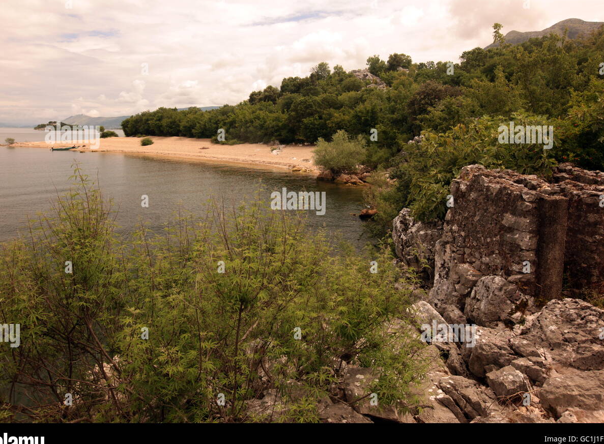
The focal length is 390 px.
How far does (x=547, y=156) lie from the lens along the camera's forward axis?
1673cm

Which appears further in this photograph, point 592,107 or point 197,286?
point 592,107

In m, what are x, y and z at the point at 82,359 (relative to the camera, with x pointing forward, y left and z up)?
(9.63, 5.52, -3.47)

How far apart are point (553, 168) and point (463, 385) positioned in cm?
1102

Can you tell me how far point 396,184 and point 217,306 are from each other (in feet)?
83.1

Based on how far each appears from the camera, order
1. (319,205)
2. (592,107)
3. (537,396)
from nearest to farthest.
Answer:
(537,396) < (592,107) < (319,205)

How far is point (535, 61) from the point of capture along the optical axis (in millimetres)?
32913

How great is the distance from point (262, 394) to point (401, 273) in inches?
213

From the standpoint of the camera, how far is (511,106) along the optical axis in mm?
30624

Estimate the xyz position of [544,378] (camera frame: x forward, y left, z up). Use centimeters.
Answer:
(930, -583, -377)

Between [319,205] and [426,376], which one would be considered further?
[319,205]

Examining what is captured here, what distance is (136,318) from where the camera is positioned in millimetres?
9454

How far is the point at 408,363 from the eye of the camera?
29.5ft

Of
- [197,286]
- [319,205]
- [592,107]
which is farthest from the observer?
[319,205]

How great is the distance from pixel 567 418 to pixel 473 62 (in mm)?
80974

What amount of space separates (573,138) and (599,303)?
8.29m

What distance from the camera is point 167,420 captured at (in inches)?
313

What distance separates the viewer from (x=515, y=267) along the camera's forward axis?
1305 cm

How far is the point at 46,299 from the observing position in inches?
326

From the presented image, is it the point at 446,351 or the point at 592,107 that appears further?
the point at 592,107

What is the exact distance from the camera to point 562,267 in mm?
12597

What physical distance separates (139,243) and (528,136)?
650 inches

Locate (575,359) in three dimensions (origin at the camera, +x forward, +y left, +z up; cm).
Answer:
(948, -669, -337)
